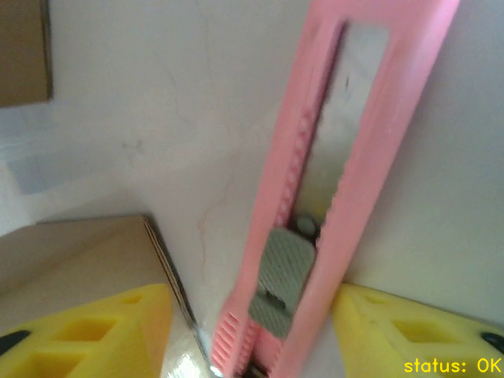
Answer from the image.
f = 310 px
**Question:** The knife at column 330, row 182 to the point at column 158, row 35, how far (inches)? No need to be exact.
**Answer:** Roughly 3 inches in a straight line.

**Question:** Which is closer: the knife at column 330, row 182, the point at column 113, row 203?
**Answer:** I'd say the knife at column 330, row 182.

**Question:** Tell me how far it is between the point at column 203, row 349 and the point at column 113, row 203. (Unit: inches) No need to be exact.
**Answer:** 4 inches

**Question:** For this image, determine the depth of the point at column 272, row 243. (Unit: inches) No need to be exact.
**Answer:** Its depth is about 3 inches.

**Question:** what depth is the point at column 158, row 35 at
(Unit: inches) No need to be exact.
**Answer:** The point at column 158, row 35 sits about 4 inches away.

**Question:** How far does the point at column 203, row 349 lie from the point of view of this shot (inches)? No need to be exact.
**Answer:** 6 inches or so.

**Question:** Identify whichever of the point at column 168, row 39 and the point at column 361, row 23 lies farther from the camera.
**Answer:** The point at column 168, row 39 is further away.

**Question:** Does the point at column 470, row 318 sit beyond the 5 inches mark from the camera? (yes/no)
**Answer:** no

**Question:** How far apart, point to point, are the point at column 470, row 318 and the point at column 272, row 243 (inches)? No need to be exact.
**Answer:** Straight line: 2 inches.

